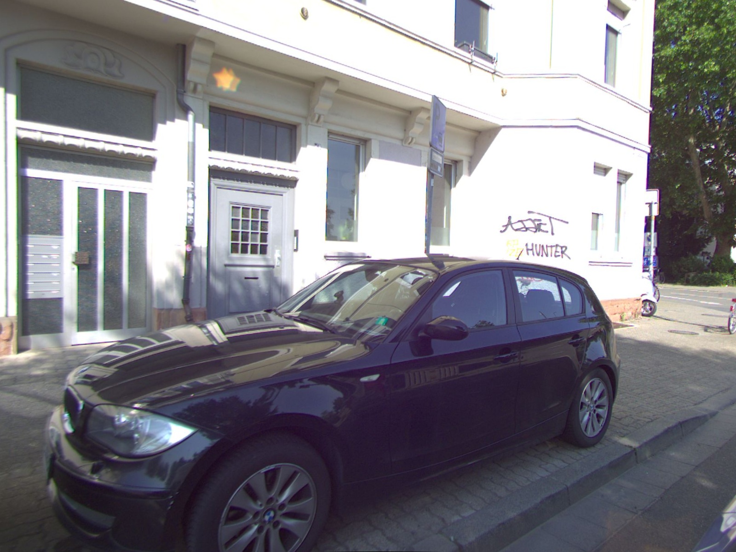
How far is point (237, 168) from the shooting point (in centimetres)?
702

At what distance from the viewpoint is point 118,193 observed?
20.5 ft

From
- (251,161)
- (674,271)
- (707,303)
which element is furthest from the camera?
(674,271)

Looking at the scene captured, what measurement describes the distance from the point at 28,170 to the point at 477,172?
7.87 meters

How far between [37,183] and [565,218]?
29.3 feet

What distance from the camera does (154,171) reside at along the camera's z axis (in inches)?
257

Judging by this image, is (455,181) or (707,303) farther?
(707,303)

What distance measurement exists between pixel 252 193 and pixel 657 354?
6957 mm

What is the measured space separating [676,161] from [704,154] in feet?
9.79

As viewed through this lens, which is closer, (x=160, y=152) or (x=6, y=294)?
(x=6, y=294)

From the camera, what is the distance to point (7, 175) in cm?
539

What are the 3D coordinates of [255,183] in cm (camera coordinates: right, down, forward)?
(-179, -142, 734)

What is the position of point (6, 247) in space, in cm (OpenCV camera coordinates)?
(-415, -32, 541)

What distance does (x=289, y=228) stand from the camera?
7769 mm

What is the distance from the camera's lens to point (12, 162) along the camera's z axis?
17.8ft

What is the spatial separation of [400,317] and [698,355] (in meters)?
6.17

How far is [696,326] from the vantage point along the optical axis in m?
10.0

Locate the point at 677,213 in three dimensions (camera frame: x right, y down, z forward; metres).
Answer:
(24.60, -4.75, 35.34)

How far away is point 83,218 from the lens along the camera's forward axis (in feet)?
19.8

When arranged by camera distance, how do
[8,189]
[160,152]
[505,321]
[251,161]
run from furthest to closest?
[251,161] → [160,152] → [8,189] → [505,321]

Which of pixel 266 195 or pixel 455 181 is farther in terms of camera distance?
pixel 455 181

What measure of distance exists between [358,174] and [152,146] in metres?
3.69

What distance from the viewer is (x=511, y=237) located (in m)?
9.50
